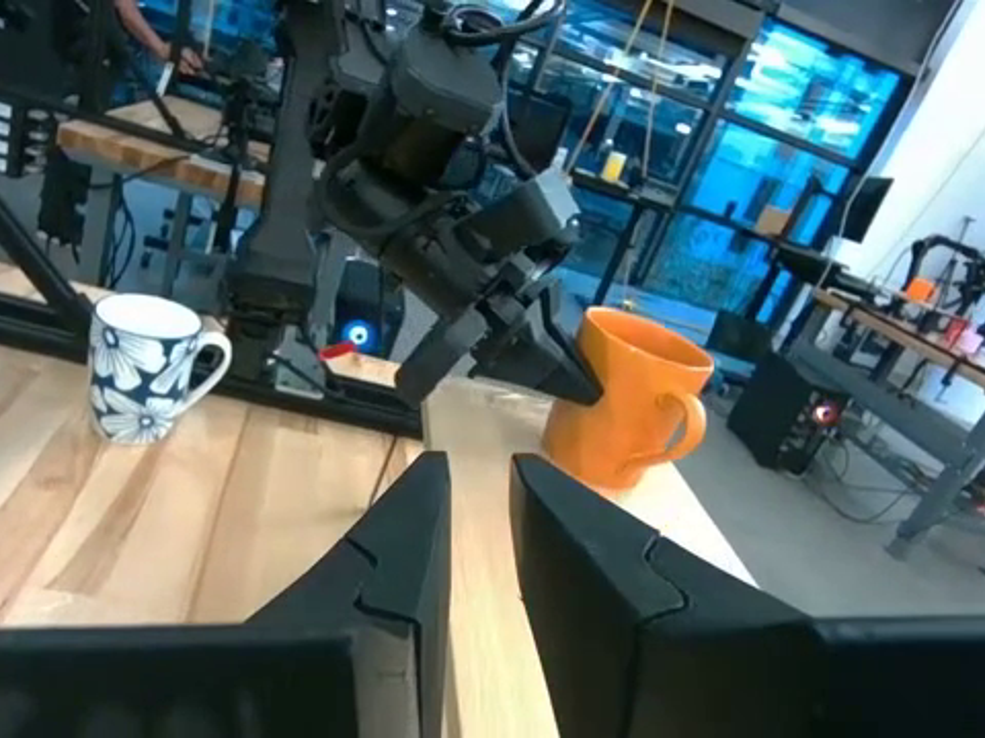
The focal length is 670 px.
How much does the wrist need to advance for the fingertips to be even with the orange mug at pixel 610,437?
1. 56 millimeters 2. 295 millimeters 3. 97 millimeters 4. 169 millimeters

2. 295 millimeters

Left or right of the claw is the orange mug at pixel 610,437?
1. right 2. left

1. right

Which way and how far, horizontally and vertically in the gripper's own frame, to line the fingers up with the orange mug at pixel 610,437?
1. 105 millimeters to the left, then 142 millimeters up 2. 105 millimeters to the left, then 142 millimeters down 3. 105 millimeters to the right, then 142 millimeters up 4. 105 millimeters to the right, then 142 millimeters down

4. 105 millimeters to the right, then 142 millimeters down

